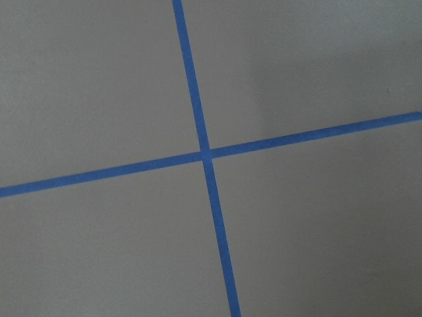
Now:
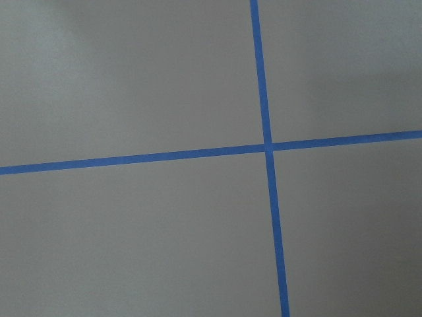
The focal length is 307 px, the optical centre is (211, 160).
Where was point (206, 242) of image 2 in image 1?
[140, 278]
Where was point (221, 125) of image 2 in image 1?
[146, 134]
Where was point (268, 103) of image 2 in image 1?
[201, 102]
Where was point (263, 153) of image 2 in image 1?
[200, 162]
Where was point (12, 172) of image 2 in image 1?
out of view
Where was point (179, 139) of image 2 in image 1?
[97, 154]
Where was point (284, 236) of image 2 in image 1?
[234, 259]
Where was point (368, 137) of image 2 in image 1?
[321, 132]
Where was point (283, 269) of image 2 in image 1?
[236, 300]
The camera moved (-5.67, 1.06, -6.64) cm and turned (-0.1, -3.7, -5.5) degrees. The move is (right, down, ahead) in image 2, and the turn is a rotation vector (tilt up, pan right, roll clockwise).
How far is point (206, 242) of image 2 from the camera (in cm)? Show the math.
In image 1: (140, 278)
Lens distortion: small
Without the rotation = (140, 278) rotated by (0.1, 3.7, 5.5) degrees = (150, 269)
Shift in x = 150 - 206 = -56 px
Pixels from centre = 150 - 211 = -61 px
Depth = (focal length · move right - pixels from centre · move ahead) / shift = (307 · (-5.67) - (-61) · (-6.64)) / (-56) = (-1740.69 - 405.04) / (-56) = -2145.73 / (-56) = 38.3 cm
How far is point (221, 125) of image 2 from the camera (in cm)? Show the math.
In image 1: (146, 134)
Lens distortion: small
Without the rotation = (146, 134) rotated by (0.1, 3.7, 5.5) degrees = (169, 129)
Shift in x = 169 - 221 = -52 px
Pixels from centre = 169 - 211 = -42 px
Depth = (focal length · move right - pixels from centre · move ahead) / shift = (307 · (-5.67) - (-42) · (-6.64)) / (-52) = (-1740.69 - 278.88) / (-52) = -2019.57 / (-52) = 38.8 cm
